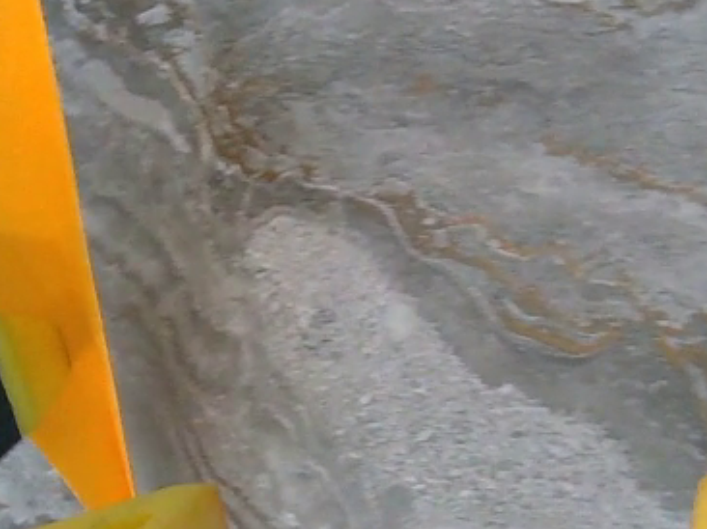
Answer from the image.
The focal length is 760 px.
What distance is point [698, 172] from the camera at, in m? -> 0.188 meters
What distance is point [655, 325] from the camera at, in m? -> 0.192 meters
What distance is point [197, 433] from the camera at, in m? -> 0.274 meters
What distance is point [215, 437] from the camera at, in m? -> 0.270 meters
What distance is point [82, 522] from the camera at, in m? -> 0.086 meters
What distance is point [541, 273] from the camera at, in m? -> 0.210 meters
